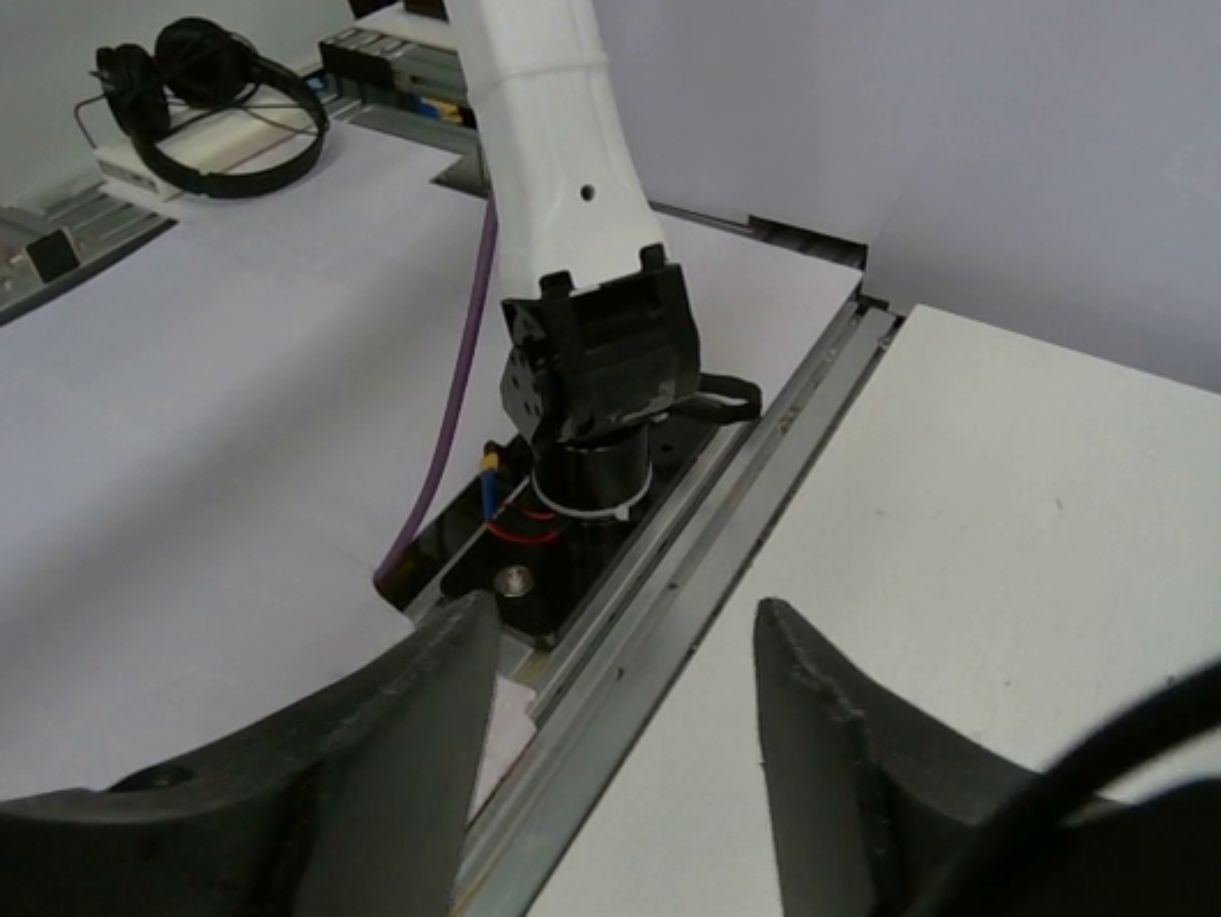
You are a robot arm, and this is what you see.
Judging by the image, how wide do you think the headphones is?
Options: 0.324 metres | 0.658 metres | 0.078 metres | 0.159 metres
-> 0.159 metres
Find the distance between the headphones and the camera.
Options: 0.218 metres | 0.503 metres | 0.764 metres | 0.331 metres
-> 0.764 metres
